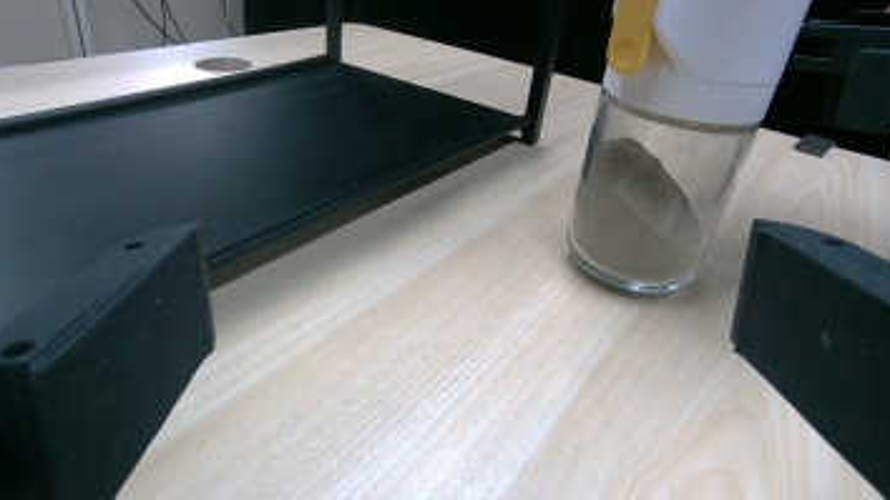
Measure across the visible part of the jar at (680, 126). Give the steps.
Physical size ≈ 4.9 cm
Opposite edges: (596, 105), (750, 144)
Size in pixels = sqrt((750 - 596)^2 + (144 - 105)^2) = 159 px
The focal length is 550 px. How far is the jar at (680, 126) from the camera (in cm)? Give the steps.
Depth = focal length * physical size / size in pixels = 550 * 4.9 / 159 = 16.9 cm
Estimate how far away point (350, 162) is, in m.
0.272
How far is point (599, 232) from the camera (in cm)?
19.9
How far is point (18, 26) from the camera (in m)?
1.316
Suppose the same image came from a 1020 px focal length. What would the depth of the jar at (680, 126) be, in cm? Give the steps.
Depth = focal length * physical size / size in pixels = 1020 * 4.9 / 159 = 31.4 cm
